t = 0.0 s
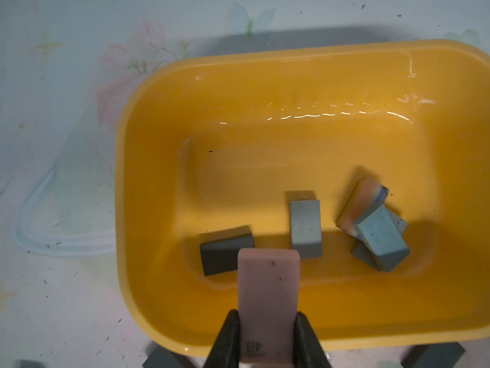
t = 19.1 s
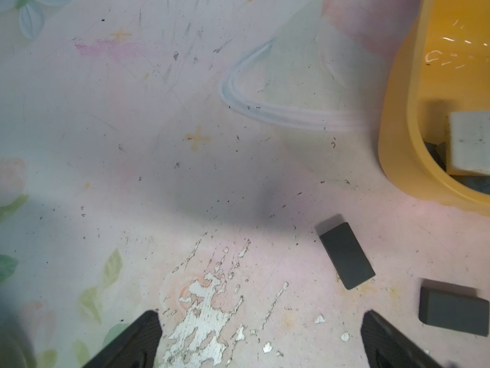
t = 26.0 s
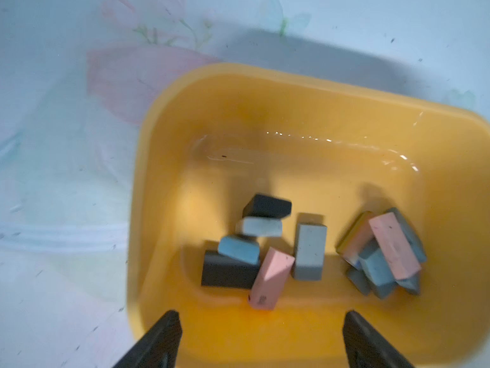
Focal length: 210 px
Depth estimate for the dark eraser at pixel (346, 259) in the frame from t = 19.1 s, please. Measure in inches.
Approximately 6.8 inches.

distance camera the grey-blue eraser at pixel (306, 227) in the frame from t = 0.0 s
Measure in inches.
Approximately 6.7 inches.

